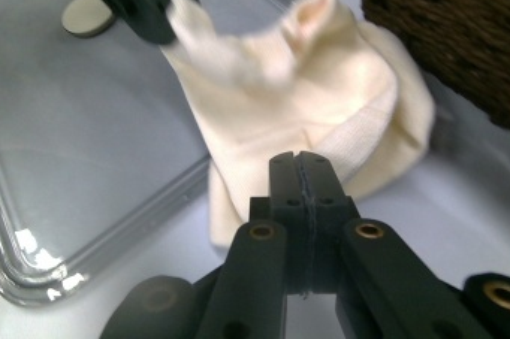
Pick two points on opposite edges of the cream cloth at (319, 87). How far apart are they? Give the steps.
Real size ≈ 7.9 cm
Endpoints: (196, 120), (413, 63)
Size in the image = √((413 − 196)² + (120 − 63)²) = 224 px
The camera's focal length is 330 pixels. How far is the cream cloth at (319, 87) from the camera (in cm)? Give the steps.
Depth = focal length × real size / size in the image = 330 × 7.9 / 224 = 11.6 cm
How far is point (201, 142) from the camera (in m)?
0.156
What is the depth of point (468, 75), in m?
0.133
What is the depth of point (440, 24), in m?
0.131
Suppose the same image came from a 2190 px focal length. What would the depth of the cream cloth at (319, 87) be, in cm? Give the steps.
Depth = focal length × real size / size in the image = 2190 × 7.9 / 224 = 77.2 cm
